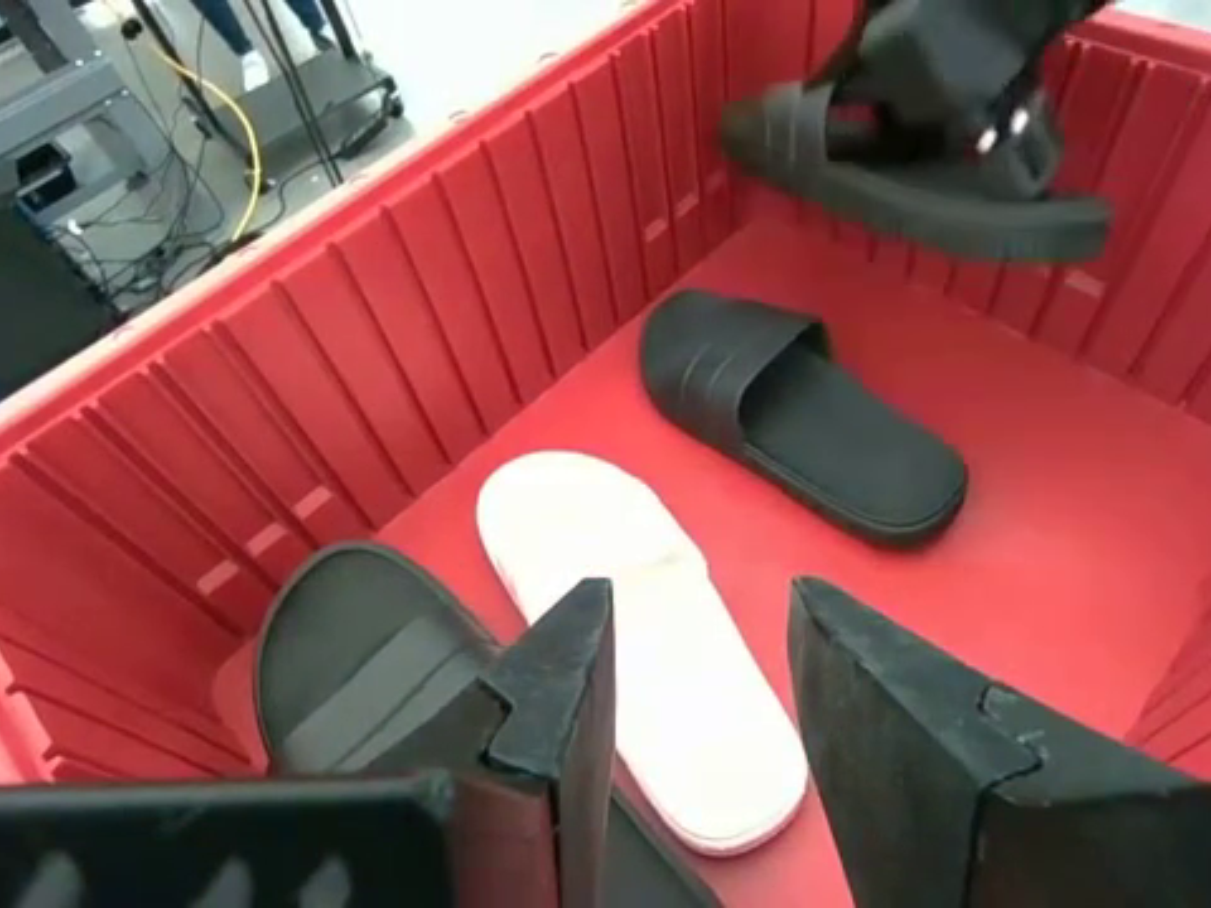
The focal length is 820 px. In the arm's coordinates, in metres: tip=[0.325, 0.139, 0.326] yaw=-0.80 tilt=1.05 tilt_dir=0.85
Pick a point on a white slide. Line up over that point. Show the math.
White slide: at (659, 662)
Going straight down, the gripper lands: below the image
Gap right in the image ≈ -0.032 m
Gap up in the image ≈ 0.128 m
Image right, in the arm's axes = (cos(yaw), sin(yaw)) = (cos(-0.80), sin(-0.80)) = (0.697, -0.717)
Image up, in the arm's axes = (-sin(yaw), cos(yaw)) = (0.717, 0.697)
Move = gap right · image right + gap up · image up = -0.032 · (0.697, -0.717) + 0.128 · (0.717, 0.697) = (0.069, 0.112) m
Target = tip + move = (0.325, 0.139) + (0.069, 0.112) = (0.394, 0.251) m
Distance to move = √(0.069² + 0.112²) = 0.132 m
Lined up before moving (within 0.02 m)? 0.132 ≥ 0.02, so no
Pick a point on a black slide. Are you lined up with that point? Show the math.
Black slide: at (922, 192)
Going straight down, the gripper lands: below the image
Gap right in the image ≈ 0.112 m
Gap up in the image ≈ 0.286 m
Image right, in the arm's axes = (cos(yaw), sin(yaw)) = (cos(-0.80), sin(-0.80)) = (0.697, -0.717)
Image up, in the arm's axes = (-sin(yaw), cos(yaw)) = (0.717, 0.697)
Move = gap right · image right + gap up · image up = 0.112 · (0.697, -0.717) + 0.286 · (0.717, 0.697) = (0.283, 0.119) m
Target = tip + move = (0.325, 0.139) + (0.283, 0.119) = (0.608, 0.258) m
Distance to move = √(0.283² + 0.119²) = 0.307 m
Lined up (within 0.02 m)? 0.307 ≥ 0.02, so no
